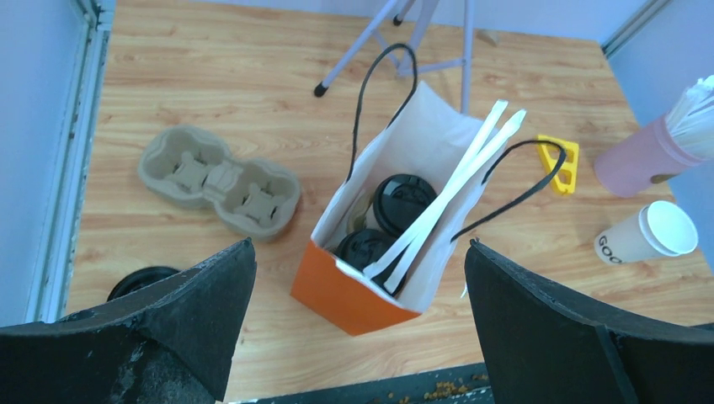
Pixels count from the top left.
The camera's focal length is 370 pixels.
Prompt: Side of the brown pulp cup tray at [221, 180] with respect to the end effector: left or right?
A. left
B. right
Response: A

Prompt: After going 30 cm forward, am I still short of the brown pulp cup tray?
A. Yes
B. No
Response: B

